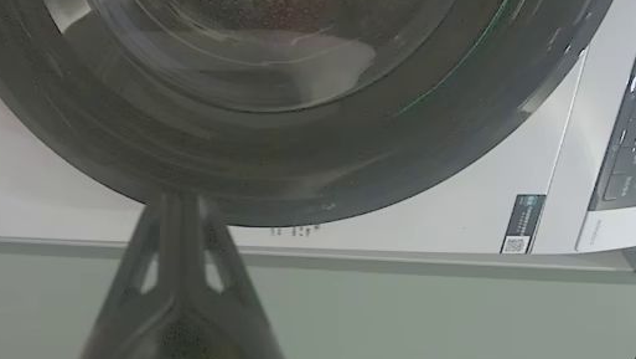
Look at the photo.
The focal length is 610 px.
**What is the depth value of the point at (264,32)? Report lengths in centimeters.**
52.7 centimeters

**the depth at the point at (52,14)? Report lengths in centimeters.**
45.5 centimeters

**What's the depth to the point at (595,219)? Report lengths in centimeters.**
62.2 centimeters

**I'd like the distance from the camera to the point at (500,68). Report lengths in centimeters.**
49.5 centimeters

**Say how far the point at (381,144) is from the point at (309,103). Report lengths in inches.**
2.7 inches

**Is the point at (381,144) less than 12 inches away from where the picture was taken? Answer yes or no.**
no

